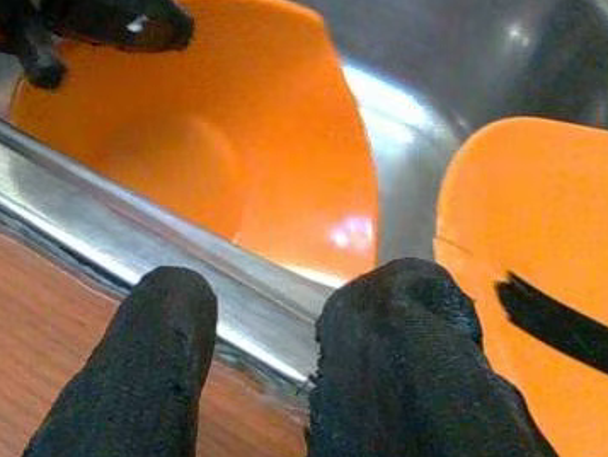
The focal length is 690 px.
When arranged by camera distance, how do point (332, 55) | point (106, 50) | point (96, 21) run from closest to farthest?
point (96, 21), point (106, 50), point (332, 55)

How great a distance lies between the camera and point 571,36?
0.424m

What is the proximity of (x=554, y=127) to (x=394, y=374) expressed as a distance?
176 mm

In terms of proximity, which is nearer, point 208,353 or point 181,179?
point 208,353

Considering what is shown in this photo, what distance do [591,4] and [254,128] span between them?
0.703 ft

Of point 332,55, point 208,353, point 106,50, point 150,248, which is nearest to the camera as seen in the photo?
point 208,353

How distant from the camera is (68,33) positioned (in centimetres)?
24.5

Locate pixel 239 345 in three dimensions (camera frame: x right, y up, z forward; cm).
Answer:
(-1.6, -2.7, 16.0)

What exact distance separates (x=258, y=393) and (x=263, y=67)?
0.226 m

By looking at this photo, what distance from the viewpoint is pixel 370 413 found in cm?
8.0

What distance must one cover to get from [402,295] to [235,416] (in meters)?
0.072

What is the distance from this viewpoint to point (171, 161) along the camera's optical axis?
348 mm

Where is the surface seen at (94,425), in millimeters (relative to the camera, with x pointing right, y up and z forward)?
(-20, -19, 64)

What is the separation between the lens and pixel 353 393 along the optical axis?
8.7 cm

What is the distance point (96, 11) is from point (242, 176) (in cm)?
14.1

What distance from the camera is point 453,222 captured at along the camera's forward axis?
185mm

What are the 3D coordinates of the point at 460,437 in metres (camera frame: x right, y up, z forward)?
(0.014, -0.019, 0.066)

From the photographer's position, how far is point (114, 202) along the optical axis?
17.8 centimetres

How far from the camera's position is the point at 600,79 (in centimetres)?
36.9

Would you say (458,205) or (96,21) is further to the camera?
(96,21)

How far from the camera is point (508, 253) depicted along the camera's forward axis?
194 millimetres

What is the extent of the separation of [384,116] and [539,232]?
0.327 m

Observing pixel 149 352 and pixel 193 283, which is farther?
pixel 193 283
